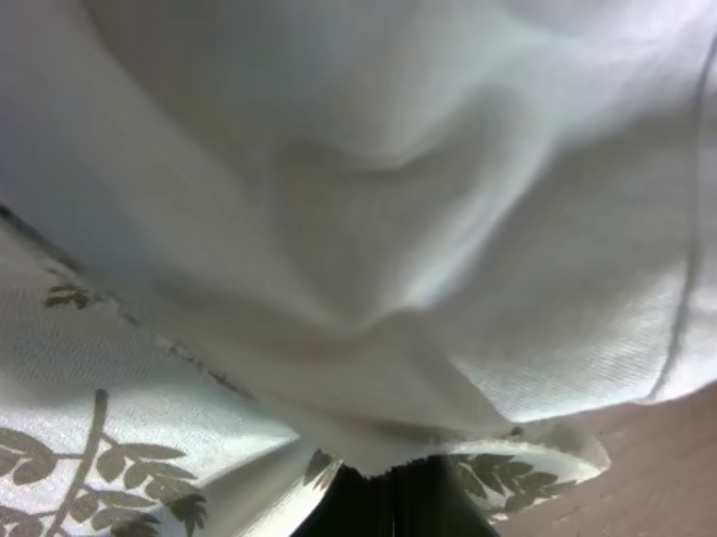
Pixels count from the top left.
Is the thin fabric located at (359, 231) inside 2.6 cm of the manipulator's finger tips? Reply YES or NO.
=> NO
